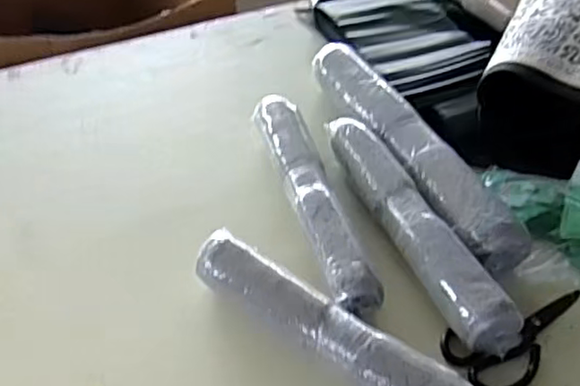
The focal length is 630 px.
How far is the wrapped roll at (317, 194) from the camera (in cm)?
85.3
